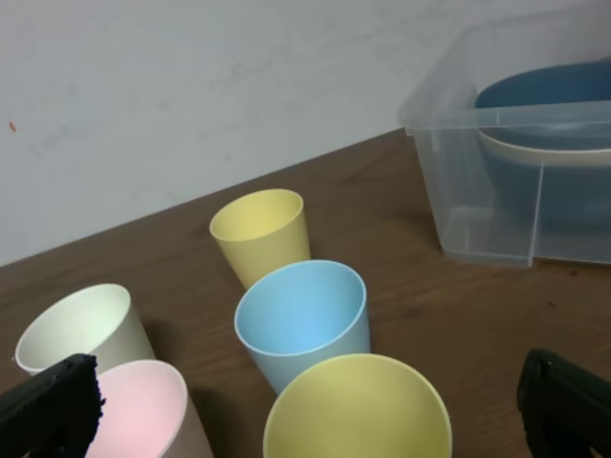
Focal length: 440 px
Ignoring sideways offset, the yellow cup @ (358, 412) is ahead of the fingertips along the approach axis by 8.7 centimetres.
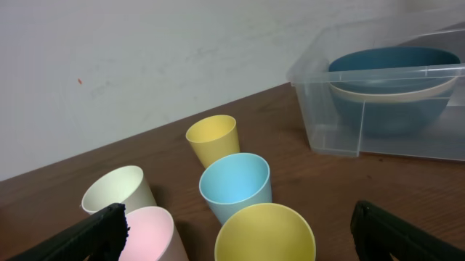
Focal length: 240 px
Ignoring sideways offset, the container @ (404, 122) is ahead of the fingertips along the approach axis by 19.8 centimetres.
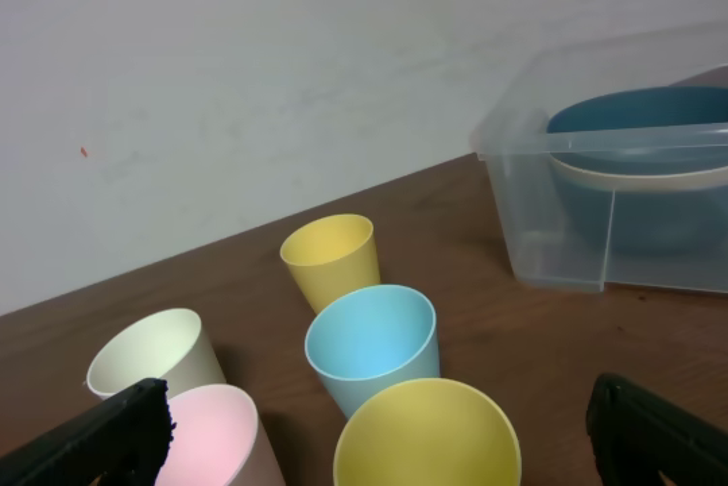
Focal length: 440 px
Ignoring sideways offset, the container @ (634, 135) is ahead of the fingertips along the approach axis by 18.9 centimetres.
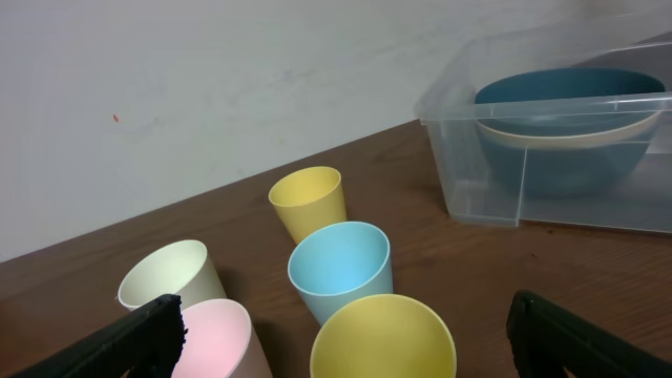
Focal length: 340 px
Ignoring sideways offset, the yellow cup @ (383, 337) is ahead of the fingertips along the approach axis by 8.7 centimetres.
